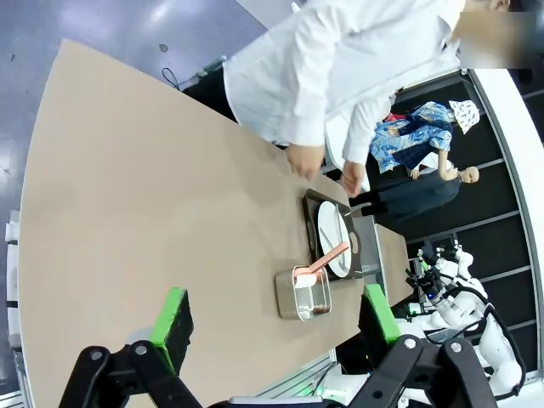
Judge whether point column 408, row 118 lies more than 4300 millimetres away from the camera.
no
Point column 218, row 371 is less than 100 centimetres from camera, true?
yes
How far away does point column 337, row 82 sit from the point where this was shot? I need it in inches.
28.4 inches
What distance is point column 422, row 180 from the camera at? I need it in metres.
2.826 metres
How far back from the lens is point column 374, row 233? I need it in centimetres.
212.6 centimetres
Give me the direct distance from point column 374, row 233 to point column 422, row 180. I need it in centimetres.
113.9 centimetres
